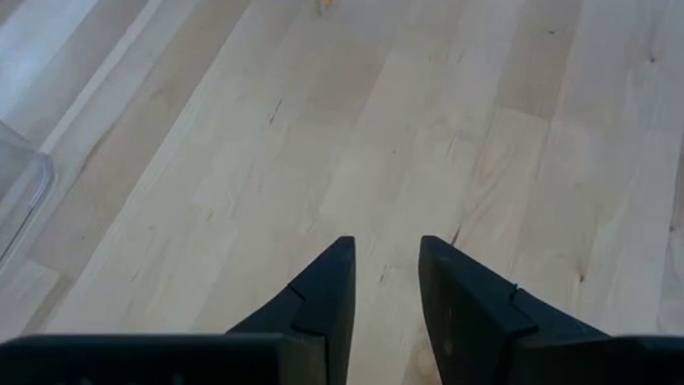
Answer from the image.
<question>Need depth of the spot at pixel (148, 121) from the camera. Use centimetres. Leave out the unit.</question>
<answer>33.5</answer>
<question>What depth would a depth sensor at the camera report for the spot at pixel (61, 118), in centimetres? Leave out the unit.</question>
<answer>34.2</answer>
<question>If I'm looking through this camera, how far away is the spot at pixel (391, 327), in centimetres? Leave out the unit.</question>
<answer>26.5</answer>
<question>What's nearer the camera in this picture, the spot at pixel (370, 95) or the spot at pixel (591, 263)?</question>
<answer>spot at pixel (591, 263)</answer>
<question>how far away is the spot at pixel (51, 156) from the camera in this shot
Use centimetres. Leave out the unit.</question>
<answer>32.9</answer>
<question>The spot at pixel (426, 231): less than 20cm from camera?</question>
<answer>Nope.</answer>
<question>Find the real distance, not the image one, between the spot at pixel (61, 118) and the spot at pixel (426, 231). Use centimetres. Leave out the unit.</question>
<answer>31.5</answer>
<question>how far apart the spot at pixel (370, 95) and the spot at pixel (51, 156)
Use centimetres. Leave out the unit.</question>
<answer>26.5</answer>
